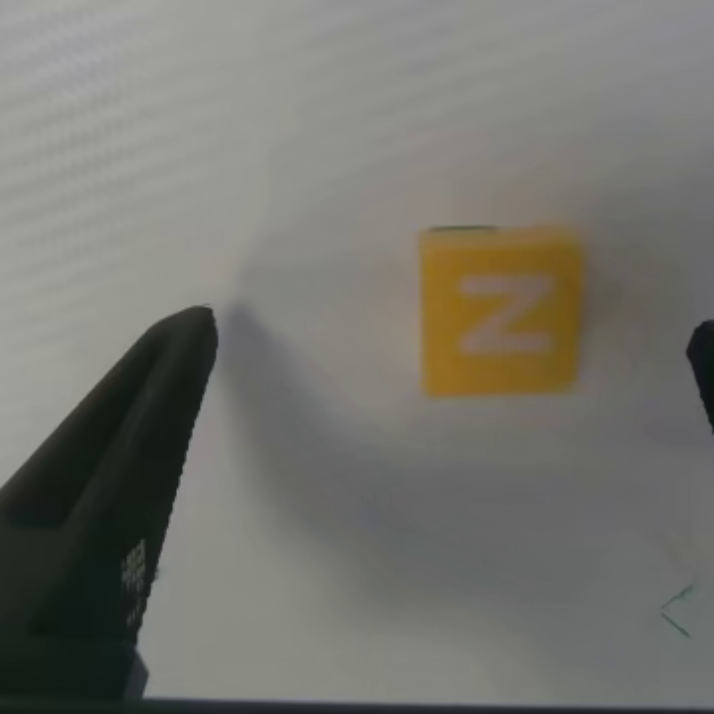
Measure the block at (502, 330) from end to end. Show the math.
Actual span ≈ 3.1 cm
Edges: (500, 229), (504, 394)
Span in the image = sqrt((504 - 500)^2 + (394 - 229)^2) = 165 px
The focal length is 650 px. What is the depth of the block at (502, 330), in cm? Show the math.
Distance from the camera = focal length * actual span / span in the image = 650 * 3.1 / 165 = 12.2 cm
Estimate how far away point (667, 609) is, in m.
0.169
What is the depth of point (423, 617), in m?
0.167
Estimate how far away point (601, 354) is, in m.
0.140
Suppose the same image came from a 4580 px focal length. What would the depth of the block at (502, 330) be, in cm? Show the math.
Distance from the camera = focal length * actual span / span in the image = 4580 * 3.1 / 165 = 86.0 cm
